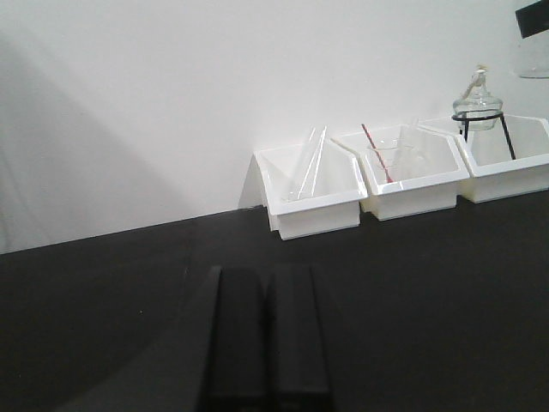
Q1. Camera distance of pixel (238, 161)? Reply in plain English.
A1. Maybe 85.5 cm.

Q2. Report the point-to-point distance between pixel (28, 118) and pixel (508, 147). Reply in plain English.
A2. roughly 86.9 cm

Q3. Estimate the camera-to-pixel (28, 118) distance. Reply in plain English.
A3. Depth: 79.0 cm.

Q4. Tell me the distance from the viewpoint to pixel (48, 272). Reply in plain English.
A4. Depth: 71.5 cm.

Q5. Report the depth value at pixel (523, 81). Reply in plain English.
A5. Roughly 87.7 cm.

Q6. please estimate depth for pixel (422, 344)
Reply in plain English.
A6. Pixel (422, 344) sits about 40.0 cm away.

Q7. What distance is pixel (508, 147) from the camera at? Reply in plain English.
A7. I'd say 76.2 cm.

